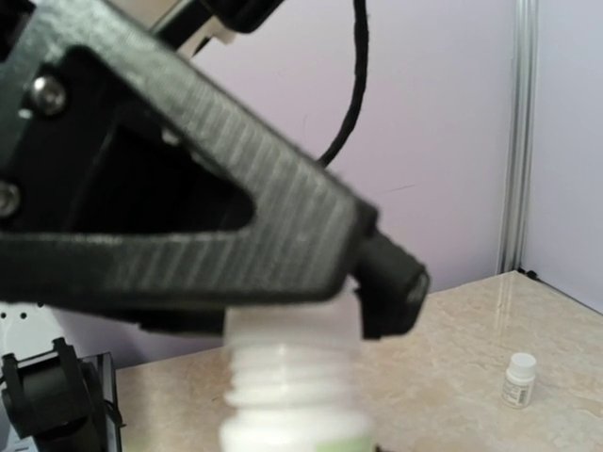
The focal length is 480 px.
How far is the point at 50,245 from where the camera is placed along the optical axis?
72mm

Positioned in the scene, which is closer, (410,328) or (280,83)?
(410,328)

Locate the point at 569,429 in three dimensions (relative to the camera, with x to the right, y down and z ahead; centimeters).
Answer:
(30.0, 22.5, 46.4)

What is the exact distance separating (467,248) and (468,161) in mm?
165

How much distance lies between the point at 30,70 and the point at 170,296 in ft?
0.161

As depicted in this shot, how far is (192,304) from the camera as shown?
6.7cm

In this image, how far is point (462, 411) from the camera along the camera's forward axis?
0.514 metres

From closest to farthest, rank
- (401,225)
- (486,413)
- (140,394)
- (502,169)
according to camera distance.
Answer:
1. (486,413)
2. (140,394)
3. (401,225)
4. (502,169)

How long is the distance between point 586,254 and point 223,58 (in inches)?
25.72

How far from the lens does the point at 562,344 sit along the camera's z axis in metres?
0.618

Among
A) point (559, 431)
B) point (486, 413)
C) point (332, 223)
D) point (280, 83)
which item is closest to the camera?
point (332, 223)

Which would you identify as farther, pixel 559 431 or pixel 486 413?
pixel 486 413

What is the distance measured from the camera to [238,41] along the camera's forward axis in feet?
1.975

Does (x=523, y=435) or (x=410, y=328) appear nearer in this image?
(x=410, y=328)

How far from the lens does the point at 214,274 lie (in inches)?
2.58

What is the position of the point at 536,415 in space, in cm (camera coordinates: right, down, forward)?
(27.3, 21.6, 49.2)

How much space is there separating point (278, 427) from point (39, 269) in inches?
1.79

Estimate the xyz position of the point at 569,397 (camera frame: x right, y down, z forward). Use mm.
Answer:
(327, 206, 512)

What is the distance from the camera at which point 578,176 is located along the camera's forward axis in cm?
72.7

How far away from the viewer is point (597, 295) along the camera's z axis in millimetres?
722

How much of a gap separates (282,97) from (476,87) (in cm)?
34.9

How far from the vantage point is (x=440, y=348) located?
0.635 meters

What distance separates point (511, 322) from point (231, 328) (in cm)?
70.1
